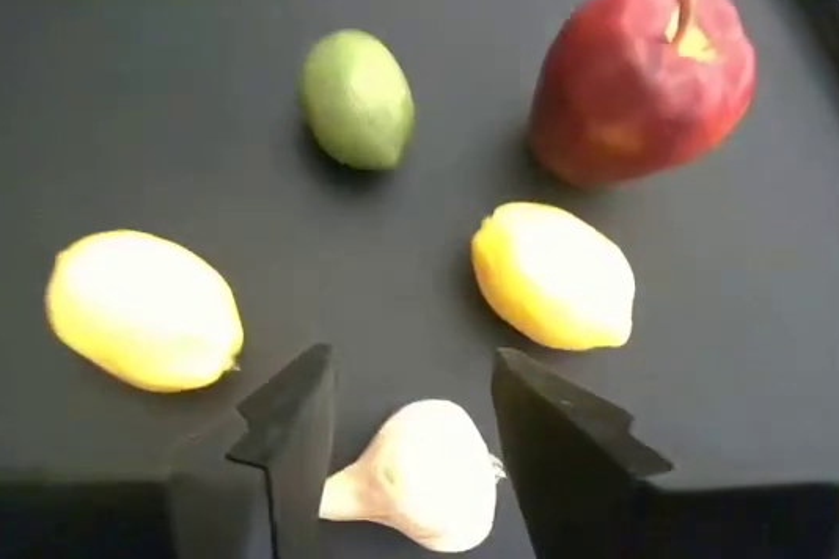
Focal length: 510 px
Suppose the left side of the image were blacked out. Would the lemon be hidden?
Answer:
No
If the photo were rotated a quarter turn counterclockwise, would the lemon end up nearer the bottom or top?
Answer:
Top
